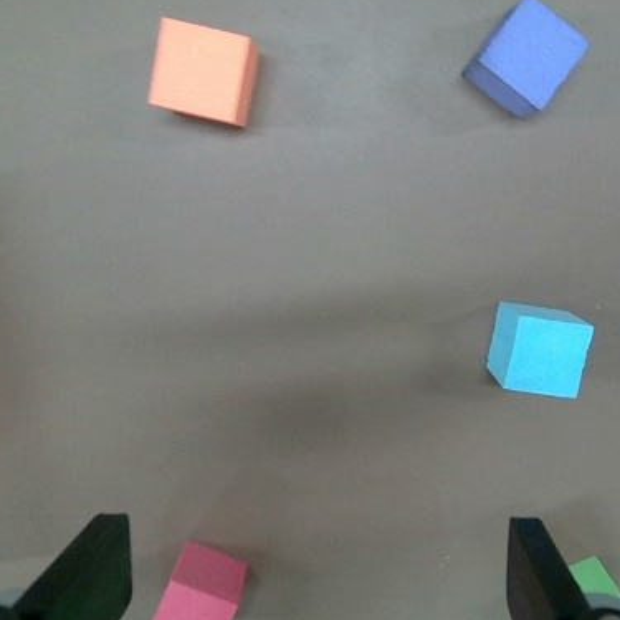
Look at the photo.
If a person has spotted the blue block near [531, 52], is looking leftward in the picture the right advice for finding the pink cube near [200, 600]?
yes

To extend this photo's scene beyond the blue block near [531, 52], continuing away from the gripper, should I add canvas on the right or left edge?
right

